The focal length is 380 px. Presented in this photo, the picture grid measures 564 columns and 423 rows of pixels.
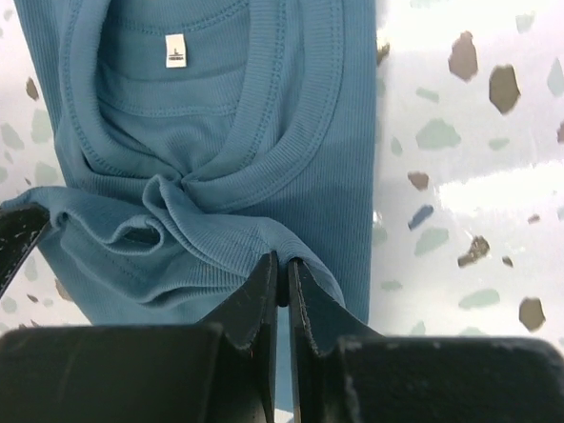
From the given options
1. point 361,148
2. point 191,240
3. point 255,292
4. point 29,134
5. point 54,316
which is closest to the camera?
point 255,292

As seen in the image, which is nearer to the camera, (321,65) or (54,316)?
(321,65)

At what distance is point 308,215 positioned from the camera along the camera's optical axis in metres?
0.196

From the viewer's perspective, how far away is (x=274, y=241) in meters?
0.154

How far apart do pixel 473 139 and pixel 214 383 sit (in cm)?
18.1

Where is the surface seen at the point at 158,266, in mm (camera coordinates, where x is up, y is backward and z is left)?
(-27, -187, 61)

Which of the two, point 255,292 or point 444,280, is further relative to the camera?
point 444,280

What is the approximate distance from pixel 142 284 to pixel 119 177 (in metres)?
0.064

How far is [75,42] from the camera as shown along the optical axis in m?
0.188

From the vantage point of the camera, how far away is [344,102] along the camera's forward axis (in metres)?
0.179

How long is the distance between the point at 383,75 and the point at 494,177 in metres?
0.073

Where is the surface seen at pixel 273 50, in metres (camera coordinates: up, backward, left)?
(0.076, -0.178, 0.004)

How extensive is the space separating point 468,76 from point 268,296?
0.140 metres

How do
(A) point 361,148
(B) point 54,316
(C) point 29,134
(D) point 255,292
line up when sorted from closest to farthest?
(D) point 255,292
(A) point 361,148
(C) point 29,134
(B) point 54,316

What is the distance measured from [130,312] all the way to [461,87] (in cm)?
20.5

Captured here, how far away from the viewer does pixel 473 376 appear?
31mm

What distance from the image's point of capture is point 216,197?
199 mm

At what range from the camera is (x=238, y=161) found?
0.198m

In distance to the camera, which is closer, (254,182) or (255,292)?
(255,292)

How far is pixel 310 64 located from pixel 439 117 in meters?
0.066

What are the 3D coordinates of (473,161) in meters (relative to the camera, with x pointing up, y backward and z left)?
(0.024, -0.180, -0.093)

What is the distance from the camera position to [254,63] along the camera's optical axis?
0.181 m

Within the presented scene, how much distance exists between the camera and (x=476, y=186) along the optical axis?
183mm
